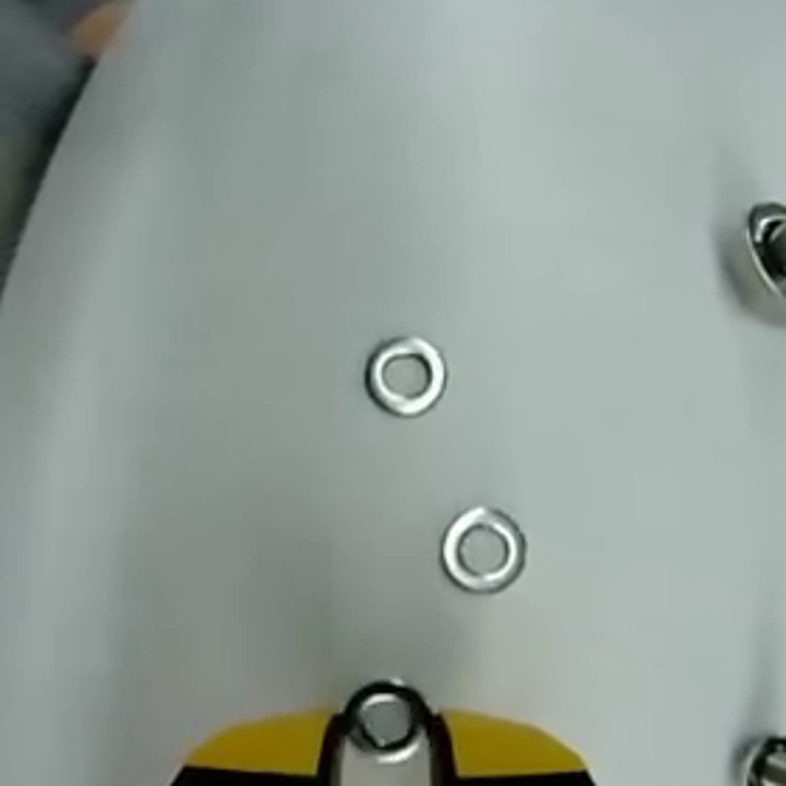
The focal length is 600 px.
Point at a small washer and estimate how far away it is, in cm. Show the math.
Location: (405, 402)
Edge pixels: (366, 377), (444, 377)
Apparent size = 444 - 366 = 78 px
Physical size ~ 1.9 cm
Depth = focal length * physical size / apparent size = 600 * 1.9 / 78 = 14.6 cm
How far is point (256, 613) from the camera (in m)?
0.131
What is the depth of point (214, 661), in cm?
12.9
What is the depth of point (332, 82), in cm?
16.4
